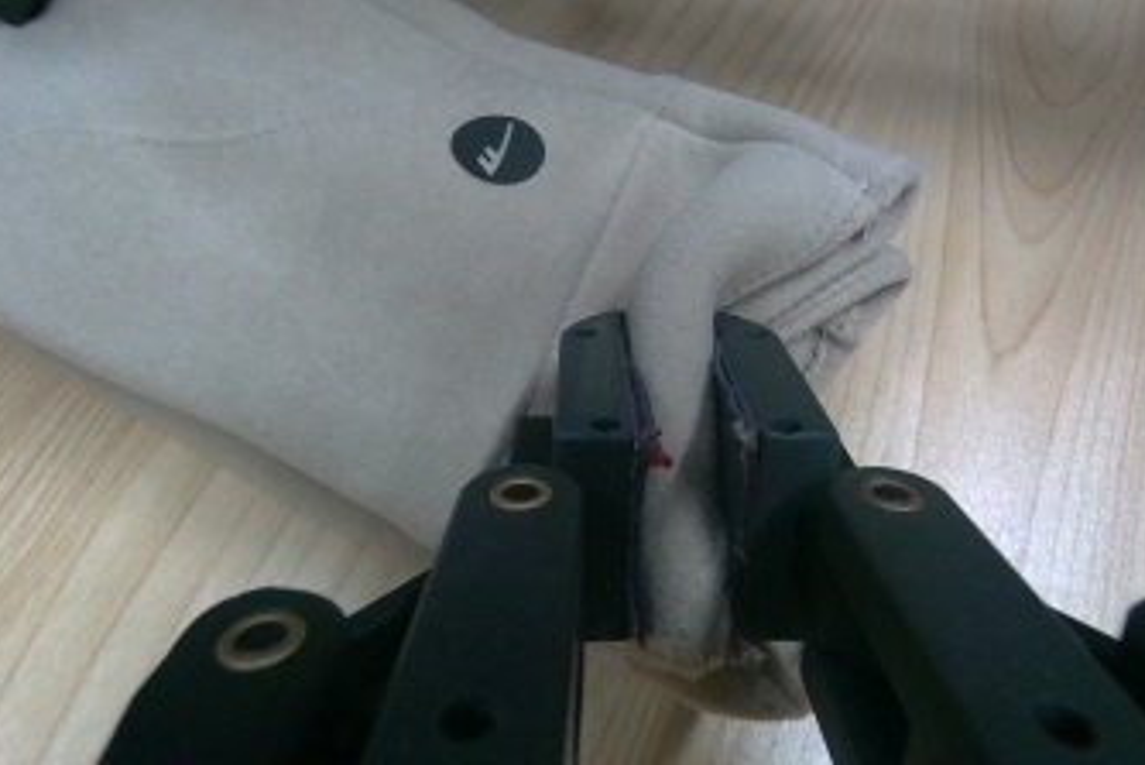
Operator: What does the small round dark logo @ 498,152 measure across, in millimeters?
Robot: Roughly 17 mm.
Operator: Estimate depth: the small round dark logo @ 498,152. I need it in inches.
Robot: 5.6 in, roughly.
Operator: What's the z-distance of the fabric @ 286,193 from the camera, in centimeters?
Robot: The fabric @ 286,193 sits about 13.1 cm away.
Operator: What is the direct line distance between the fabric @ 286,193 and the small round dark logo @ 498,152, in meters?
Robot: I get 0.039 m.
